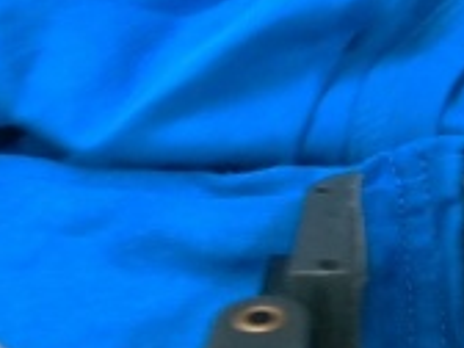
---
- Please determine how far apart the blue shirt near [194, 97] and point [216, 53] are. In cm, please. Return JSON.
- {"result_cm": 0.8}
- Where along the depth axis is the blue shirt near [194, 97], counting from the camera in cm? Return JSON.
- {"result_cm": 10.4}
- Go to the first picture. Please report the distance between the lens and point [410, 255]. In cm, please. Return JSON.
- {"result_cm": 9.0}
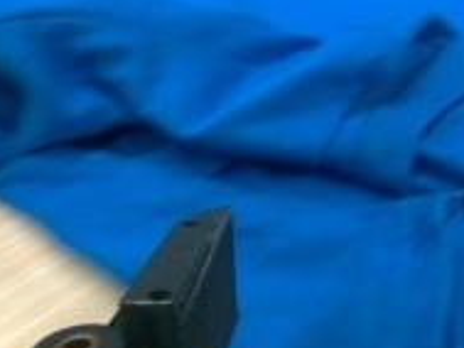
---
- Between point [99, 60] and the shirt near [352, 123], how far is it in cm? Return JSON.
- {"result_cm": 7.9}
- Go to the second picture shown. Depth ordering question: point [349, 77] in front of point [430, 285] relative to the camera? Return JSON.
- {"result": false}
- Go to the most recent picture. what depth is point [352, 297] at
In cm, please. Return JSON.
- {"result_cm": 14.1}
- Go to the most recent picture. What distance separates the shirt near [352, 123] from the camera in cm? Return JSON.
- {"result_cm": 16.3}
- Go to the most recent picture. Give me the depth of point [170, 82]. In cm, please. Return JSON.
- {"result_cm": 17.3}
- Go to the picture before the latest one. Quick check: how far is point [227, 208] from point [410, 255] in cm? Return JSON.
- {"result_cm": 3.2}
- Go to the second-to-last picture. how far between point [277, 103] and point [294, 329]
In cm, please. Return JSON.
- {"result_cm": 4.9}
